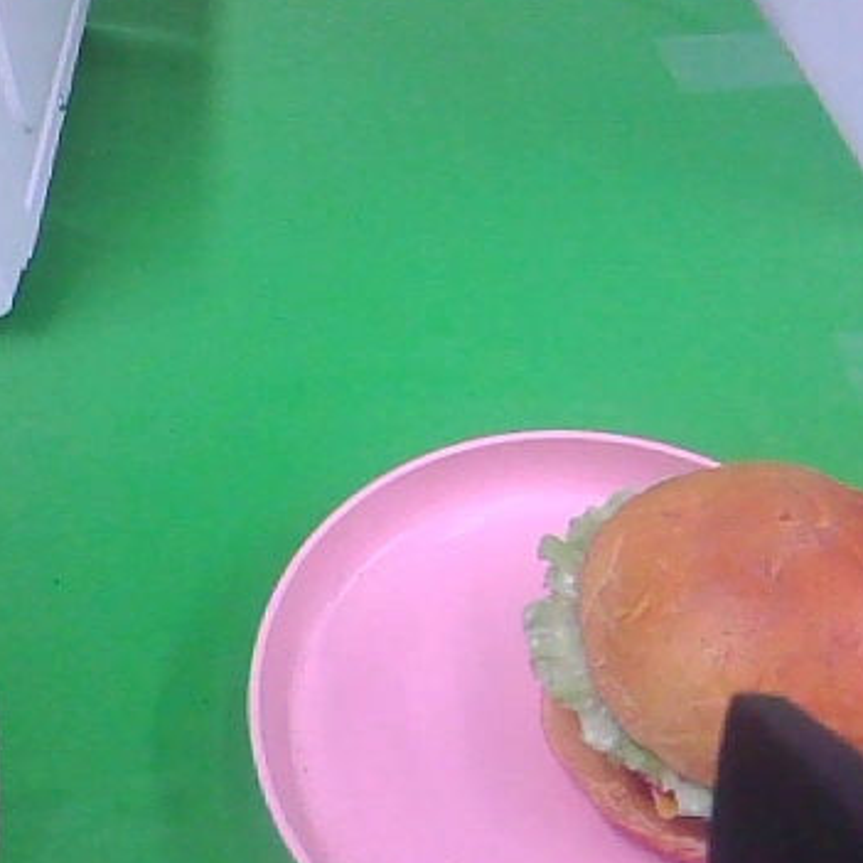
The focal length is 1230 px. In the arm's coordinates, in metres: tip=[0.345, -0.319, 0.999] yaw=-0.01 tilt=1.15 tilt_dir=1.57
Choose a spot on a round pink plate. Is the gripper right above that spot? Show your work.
Round pink plate: pixel (392, 753)
Going straight down, the gripper lands: below the image
Error right in the image ≈ 0.010 m
Error up in the image ≈ 0.144 m
Image right, in the arm's axes = (cos(yaw), sin(yaw)) = (cos(-0.01), sin(-0.01)) = (1.000, -0.010)
Image up, in the arm's axes = (-sin(yaw), cos(yaw)) = (0.010, 1.000)
Move = error right × image right + error up × image up = 0.010 × (1.000, -0.010) + 0.144 × (0.010, 1.000) = (0.011, 0.144) m
Goal = tip + move = (0.345, -0.319) + (0.011, 0.144) = (0.356, -0.175) m
Distance to move = √(0.011² + 0.144²) = 0.144 m
Lined up (within 0.02 m)? 0.144 ≥ 0.02, so no
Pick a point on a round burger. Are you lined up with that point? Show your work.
Round burger: pixel (758, 645)
Going straight down, the gripper lands: below the image
Error right in the image ≈ 0.100 m
Error up in the image ≈ 0.120 m
Image right, in the arm's axes = (cos(yaw), sin(yaw)) = (cos(-0.01), sin(-0.01)) = (1.000, -0.010)
Image up, in the arm's axes = (-sin(yaw), cos(yaw)) = (0.010, 1.000)
Move = error right × image right + error up × image up = 0.100 × (1.000, -0.010) + 0.120 × (0.010, 1.000) = (0.101, 0.119) m
Goal = tip + move = (0.345, -0.319) + (0.101, 0.119) = (0.446, -0.200) m
Distance to move = √(0.101² + 0.119²) = 0.156 m
Lined up (within 0.02 m)? 0.156 ≥ 0.02, so no
